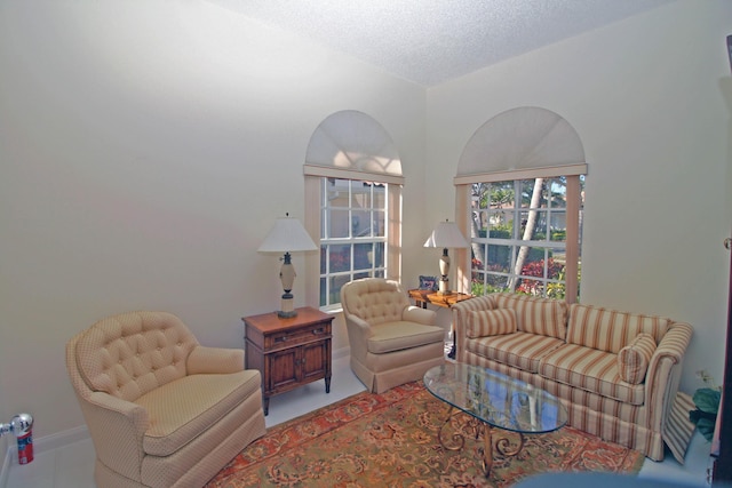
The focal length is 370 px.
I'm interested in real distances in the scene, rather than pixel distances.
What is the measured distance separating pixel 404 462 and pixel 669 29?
3.96m

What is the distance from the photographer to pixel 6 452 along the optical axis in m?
2.27

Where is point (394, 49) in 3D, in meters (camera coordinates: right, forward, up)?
(0.29, 3.79, 2.01)

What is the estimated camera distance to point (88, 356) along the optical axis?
214 cm

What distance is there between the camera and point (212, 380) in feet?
8.38

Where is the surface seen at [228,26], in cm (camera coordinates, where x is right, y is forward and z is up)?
(-119, 317, 188)

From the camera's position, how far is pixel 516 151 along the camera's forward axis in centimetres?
406

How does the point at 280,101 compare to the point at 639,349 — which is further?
the point at 280,101

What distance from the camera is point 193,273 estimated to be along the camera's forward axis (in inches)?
121

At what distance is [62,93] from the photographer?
8.15ft

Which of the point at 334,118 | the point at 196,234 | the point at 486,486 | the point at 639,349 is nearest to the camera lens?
the point at 486,486

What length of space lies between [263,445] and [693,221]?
147 inches

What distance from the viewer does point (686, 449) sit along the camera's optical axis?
8.15ft

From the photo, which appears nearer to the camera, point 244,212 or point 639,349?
point 639,349

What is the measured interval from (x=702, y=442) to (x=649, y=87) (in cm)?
279

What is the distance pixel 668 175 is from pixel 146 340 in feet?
14.0

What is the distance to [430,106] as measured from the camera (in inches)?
193

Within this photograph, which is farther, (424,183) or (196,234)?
(424,183)

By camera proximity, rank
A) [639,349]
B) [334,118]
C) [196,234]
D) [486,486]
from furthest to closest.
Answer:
[334,118]
[196,234]
[639,349]
[486,486]

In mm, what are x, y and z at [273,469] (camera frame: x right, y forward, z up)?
(-582, 2312, -1423)

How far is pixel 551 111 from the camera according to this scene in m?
3.76

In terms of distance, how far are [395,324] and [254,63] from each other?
2.88 metres

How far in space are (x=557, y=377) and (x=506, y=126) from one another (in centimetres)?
270
